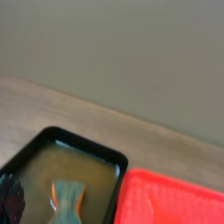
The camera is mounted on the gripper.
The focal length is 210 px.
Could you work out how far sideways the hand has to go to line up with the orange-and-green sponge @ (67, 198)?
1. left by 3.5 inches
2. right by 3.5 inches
1
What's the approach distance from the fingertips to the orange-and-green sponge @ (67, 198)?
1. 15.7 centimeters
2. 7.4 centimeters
1
